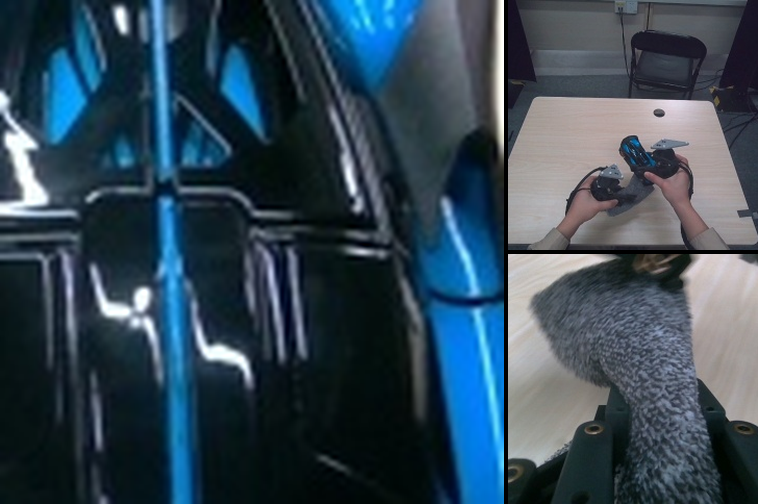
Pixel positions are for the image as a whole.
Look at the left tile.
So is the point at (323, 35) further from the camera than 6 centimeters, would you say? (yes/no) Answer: Yes.
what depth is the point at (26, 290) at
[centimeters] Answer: ~8.0 centimeters.
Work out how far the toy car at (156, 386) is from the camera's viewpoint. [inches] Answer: ~3.1 inches.
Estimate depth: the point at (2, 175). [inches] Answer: ~3.2 inches.
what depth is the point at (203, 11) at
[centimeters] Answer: ~8.7 centimeters.
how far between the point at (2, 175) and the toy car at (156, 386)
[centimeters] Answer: ~2.1 centimeters.
